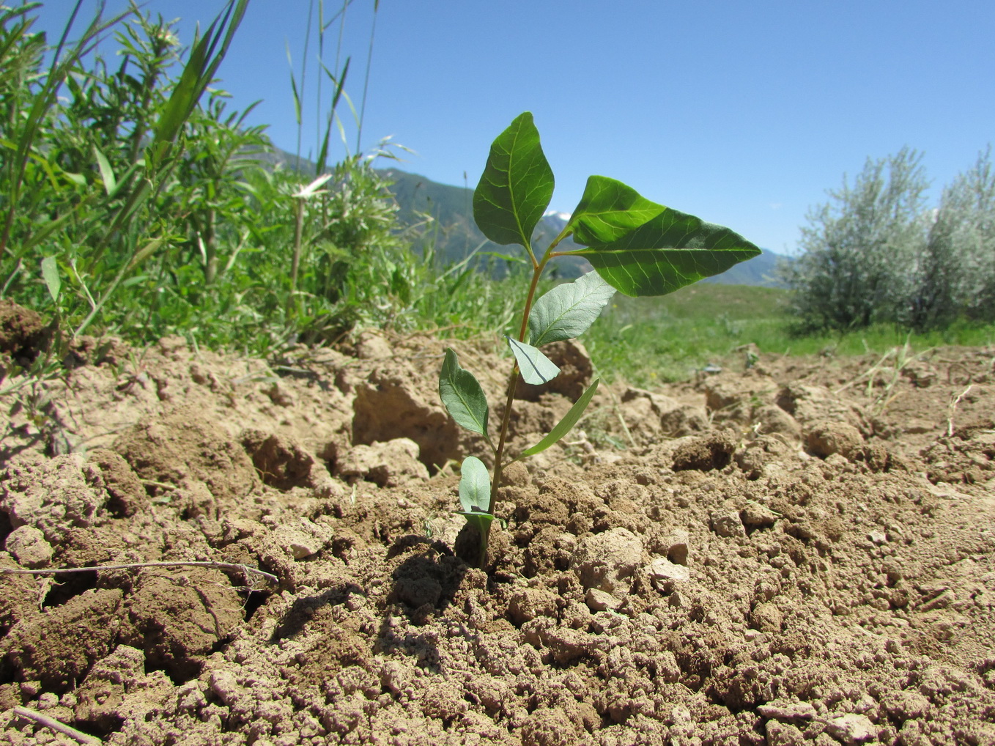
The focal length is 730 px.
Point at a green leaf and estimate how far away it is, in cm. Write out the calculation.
Pixel: (668, 253)
Edges: (556, 253), (760, 248)
Span in the image = sqrt((760 - 556)^2 + (253 - 248)^2) = 204 px
True span ≈ 11.0 cm
Depth = focal length * true span / span in the image = 730 * 11.0 / 204 = 39.4 cm
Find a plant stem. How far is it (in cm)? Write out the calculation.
Pixel: (513, 385)
Edges: (489, 511), (548, 251)
Span in the image = sqrt((548 - 489)^2 + (511 - 251)^2) = 267 px
True span ≈ 16.2 cm
Depth = focal length * true span / span in the image = 730 * 16.2 / 267 = 44.3 cm
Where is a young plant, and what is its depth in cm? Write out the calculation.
Pixel: (570, 308)
Edges: (464, 516), (623, 185)
Span in the image = sqrt((623 - 464)^2 + (516 - 185)^2) = 367 px
True span ≈ 20.1 cm
Depth = focal length * true span / span in the image = 730 * 20.1 / 367 = 40.0 cm
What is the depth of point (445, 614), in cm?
41.9
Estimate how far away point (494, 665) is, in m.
0.39
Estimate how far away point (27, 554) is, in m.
0.41
